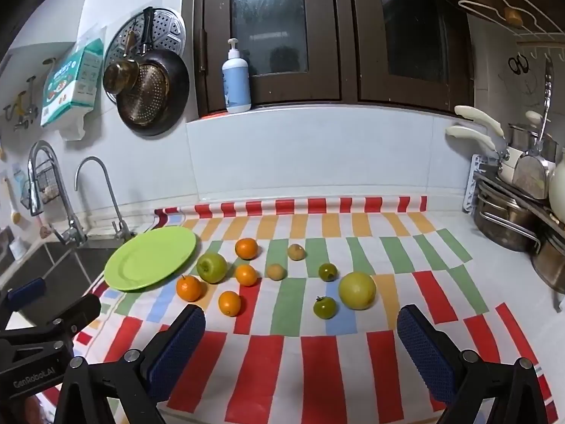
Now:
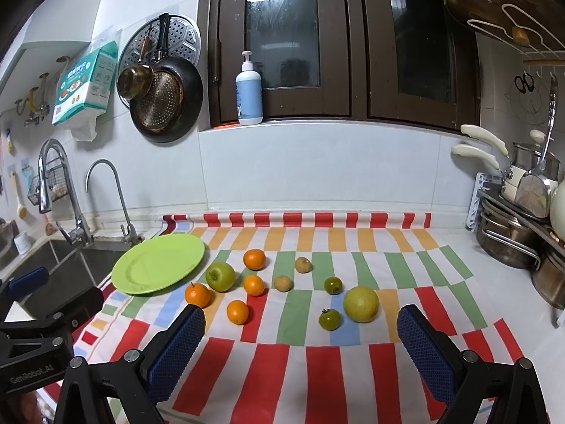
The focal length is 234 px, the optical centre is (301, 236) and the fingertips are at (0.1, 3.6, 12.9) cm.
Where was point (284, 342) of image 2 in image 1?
[278, 333]
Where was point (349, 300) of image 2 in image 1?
[344, 287]
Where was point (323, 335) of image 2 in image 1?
[318, 324]
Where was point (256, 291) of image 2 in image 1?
[249, 281]
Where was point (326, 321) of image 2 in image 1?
[321, 309]
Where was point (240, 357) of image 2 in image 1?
[233, 350]
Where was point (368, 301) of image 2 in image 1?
[364, 287]
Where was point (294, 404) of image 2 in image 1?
[290, 397]
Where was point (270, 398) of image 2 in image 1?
[265, 393]
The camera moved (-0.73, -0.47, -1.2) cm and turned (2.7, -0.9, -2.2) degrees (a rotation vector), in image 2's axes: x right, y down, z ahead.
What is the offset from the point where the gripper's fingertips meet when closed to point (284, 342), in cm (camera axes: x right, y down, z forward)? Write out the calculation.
In image 1: (278, 333)
Lens distortion: small
Without the rotation = (278, 333) rotated by (-2.7, 0.9, 2.2) degrees = (277, 345)
Shift in x = 277 - 284 = -7 px, too small to triangulate
Depth ≈ 27.6 cm
Right of the camera ≈ -2.2 cm
Down from the camera ≈ 13.6 cm
Offset = (right, down, depth) - fingertips = (-2.2, 13.6, 27.6) - (0.1, 3.6, 12.9) = (-2.3, 10.0, 14.7) cm
Between the fingers? no
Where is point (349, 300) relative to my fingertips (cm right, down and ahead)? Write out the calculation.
In image 1: (344, 287)
Lens distortion: small
Without the rotation = (344, 287) rotated by (-2.7, 0.9, 2.2) degrees = (346, 301)
Shift in x = 346 - 349 = -3 px, too small to triangulate
Depth ≈ 29.7 cm
Right of the camera ≈ 6.3 cm
Down from the camera ≈ 8.5 cm
Offset = (right, down, depth) - fingertips = (6.3, 8.5, 29.7) - (0.1, 3.6, 12.9) = (6.2, 4.9, 16.8) cm
Between the fingers? no
